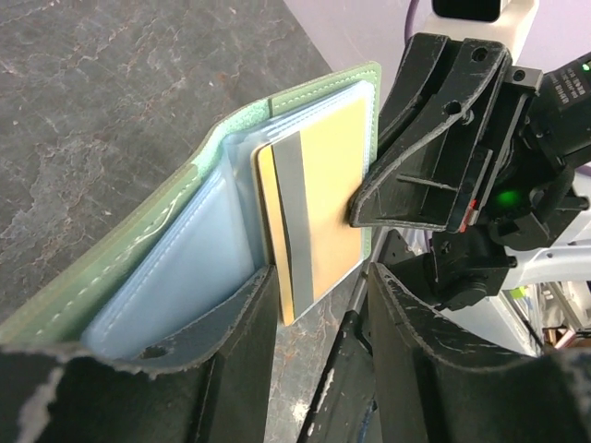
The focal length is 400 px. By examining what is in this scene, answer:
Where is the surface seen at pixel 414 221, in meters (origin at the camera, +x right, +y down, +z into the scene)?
(0.063, 0.000, 0.206)

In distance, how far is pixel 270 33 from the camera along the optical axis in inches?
21.11

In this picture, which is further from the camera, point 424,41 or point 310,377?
point 310,377

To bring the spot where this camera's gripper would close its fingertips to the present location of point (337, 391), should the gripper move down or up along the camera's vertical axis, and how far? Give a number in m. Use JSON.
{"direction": "down", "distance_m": 0.139}

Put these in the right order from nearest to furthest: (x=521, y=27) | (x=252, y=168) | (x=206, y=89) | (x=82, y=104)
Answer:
(x=252, y=168)
(x=521, y=27)
(x=82, y=104)
(x=206, y=89)

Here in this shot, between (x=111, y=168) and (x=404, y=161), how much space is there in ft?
0.70

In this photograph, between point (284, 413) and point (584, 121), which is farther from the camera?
point (284, 413)

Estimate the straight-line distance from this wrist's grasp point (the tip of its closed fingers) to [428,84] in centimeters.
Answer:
12.4

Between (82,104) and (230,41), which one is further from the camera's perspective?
(230,41)

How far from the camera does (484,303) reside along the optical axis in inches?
28.69

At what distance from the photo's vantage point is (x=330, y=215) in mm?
161

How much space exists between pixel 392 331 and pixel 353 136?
0.284 feet

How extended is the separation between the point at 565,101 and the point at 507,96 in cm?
7.1

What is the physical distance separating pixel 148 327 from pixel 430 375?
0.07 metres

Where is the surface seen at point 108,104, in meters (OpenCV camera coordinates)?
(-0.141, -0.089, 0.315)

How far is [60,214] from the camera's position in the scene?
259mm

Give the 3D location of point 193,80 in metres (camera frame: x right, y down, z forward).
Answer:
(-0.097, -0.136, 0.393)

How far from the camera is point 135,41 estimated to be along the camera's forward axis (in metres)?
0.36

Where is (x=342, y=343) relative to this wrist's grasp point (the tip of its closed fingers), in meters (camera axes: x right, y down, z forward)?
(0.037, 0.104, 0.249)

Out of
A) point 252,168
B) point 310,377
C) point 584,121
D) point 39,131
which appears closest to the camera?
point 252,168

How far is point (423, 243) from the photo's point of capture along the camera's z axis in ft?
2.03

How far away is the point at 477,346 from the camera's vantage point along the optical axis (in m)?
0.07

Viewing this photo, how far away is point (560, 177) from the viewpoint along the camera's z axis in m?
0.28

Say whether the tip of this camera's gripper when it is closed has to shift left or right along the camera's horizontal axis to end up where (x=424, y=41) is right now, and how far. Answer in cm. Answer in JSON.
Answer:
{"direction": "right", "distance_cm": 6.1}

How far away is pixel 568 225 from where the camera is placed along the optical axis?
323 mm

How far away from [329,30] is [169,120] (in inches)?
15.54

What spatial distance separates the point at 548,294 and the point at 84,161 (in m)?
1.36
